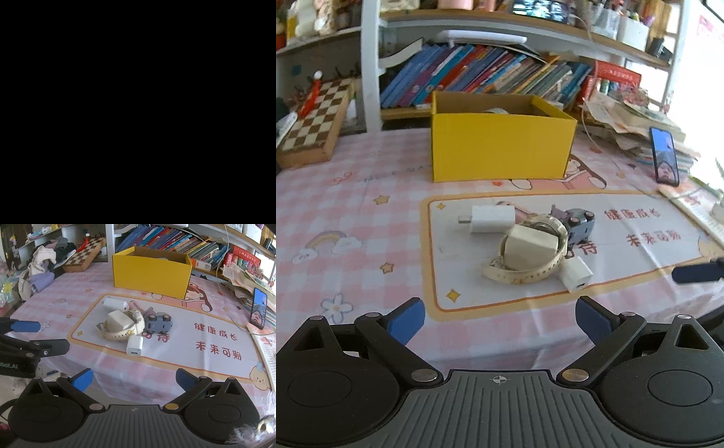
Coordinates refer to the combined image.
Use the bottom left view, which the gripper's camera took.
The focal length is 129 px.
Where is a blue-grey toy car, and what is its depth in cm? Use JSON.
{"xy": [158, 323], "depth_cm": 25.7}
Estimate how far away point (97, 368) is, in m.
0.222
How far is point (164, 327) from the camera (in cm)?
26.6
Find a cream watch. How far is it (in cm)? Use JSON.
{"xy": [122, 334], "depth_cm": 23.8}
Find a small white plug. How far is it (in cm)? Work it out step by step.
Pixel: (135, 346)
Edge pixels: (133, 355), (135, 335)
Apparent size = √((135 - 133)² + (355 - 335)²) = 20 px
Actual size ≈ 3.8 cm
Depth = focal length · actual size / apparent size = 129 · 3.8 / 20 = 24.5 cm
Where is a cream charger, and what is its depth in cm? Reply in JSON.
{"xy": [118, 321], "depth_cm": 24.0}
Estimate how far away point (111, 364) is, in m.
0.229
